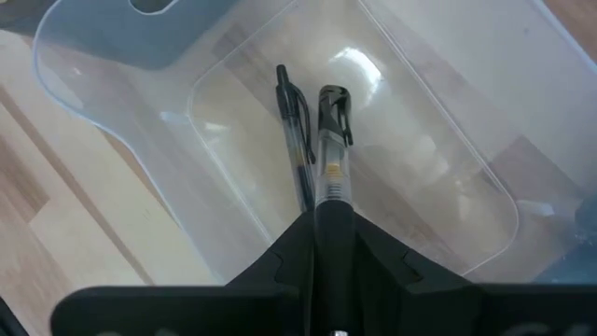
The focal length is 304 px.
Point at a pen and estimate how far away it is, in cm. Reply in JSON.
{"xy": [298, 140], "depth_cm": 16.7}
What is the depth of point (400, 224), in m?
0.162
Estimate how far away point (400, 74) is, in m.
0.162
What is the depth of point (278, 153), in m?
0.175
